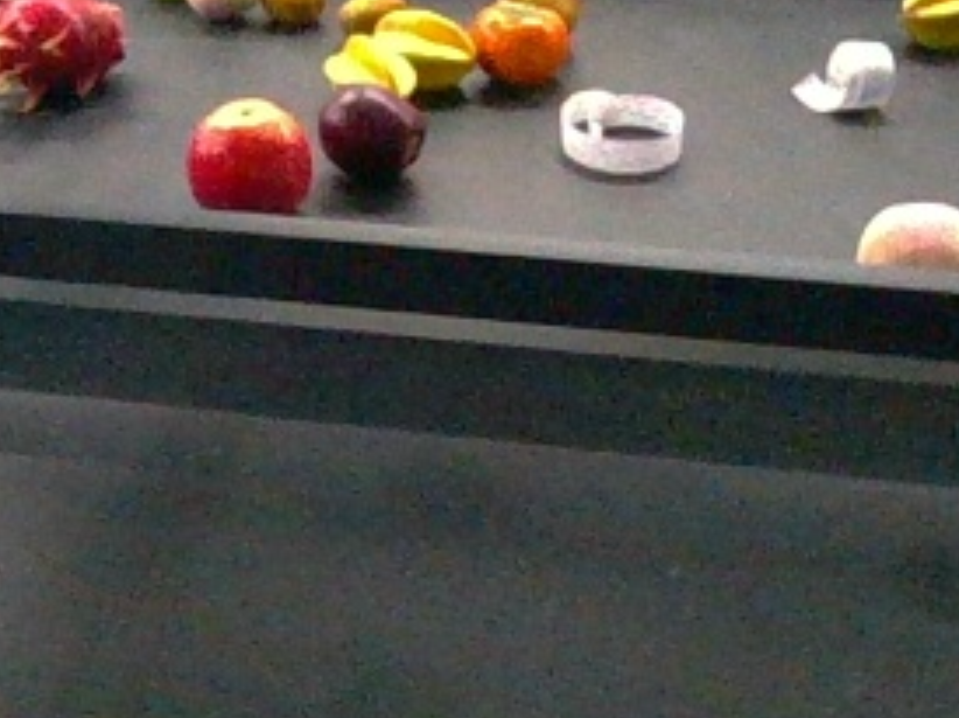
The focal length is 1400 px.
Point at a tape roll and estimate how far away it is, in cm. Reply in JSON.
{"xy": [610, 134], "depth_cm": 119.8}
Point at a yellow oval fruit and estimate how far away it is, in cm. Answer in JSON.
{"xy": [953, 15], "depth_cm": 134.3}
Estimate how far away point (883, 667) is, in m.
0.68
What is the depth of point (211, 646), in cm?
70.3
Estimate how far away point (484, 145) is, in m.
1.20
